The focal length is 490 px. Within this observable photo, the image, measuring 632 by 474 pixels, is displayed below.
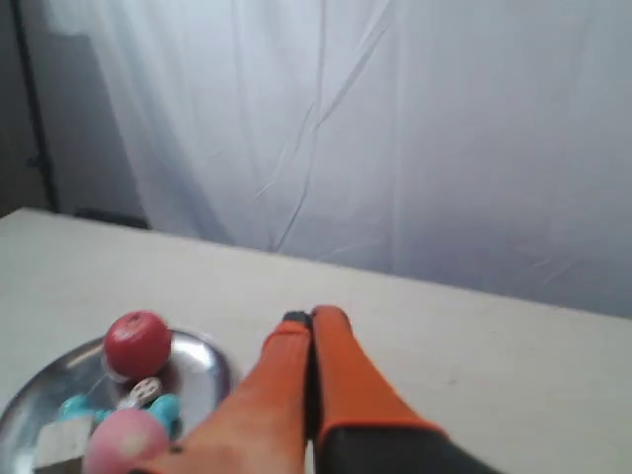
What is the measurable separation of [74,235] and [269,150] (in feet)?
1.365

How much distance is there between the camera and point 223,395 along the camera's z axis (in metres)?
0.566

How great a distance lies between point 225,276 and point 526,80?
534 millimetres

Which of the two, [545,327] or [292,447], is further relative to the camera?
[545,327]

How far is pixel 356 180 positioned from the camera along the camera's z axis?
0.828 metres

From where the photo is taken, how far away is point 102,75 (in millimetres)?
1004

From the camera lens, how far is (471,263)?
81.1cm

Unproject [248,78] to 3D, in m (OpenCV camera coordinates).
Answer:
(-0.115, -0.243, 0.847)

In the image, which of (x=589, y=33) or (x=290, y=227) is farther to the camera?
(x=290, y=227)

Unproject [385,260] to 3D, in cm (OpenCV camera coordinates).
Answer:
(12.7, 7.4, 86.8)

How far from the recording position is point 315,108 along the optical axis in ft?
2.666

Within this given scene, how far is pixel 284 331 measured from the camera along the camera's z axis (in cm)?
10.3

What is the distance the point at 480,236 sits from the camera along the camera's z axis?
785 millimetres

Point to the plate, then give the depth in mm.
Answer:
(197, 361), 621 mm

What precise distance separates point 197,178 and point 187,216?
108 millimetres

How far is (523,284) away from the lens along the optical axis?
31.28 inches

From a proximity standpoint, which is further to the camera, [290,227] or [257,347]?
[290,227]

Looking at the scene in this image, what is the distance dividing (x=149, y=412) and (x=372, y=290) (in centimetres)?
36.7
